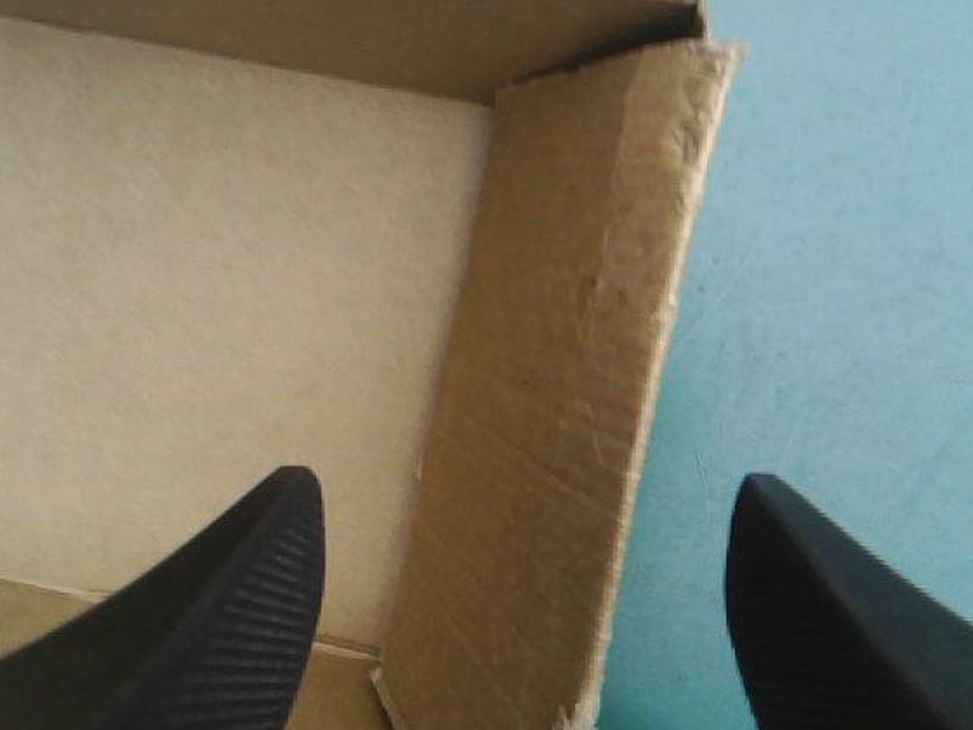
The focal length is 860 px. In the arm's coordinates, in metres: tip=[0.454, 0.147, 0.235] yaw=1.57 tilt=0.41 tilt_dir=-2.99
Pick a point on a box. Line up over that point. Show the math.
Box: pixel (329, 211)
Spot straight below the gripper: (549, 433)
Offset right in the picture: about -0.065 m
Offset up in the picture: about 0.064 m
Picture right, in the arm's axes = (cos(yaw), sin(yaw)) = (cos(1.57), sin(1.57)) = (0.001, 1.000)
Picture up, in the arm's axes = (-sin(yaw), cos(yaw)) = (-1.000, 0.001)
Move = offset right * picture right + offset up * picture up = -0.065 * (0.001, 1.000) + 0.064 * (-1.000, 0.001) = (-0.064, -0.065) m
Target = tip + move = (0.454, 0.147) + (-0.064, -0.065) = (0.390, 0.082) m
Length of the move = sqrt((-0.064)^2 + (-0.065)^2) = 0.091 m
Lined up to begin with (within 0.02 m)? 0.091 >= 0.02, so no
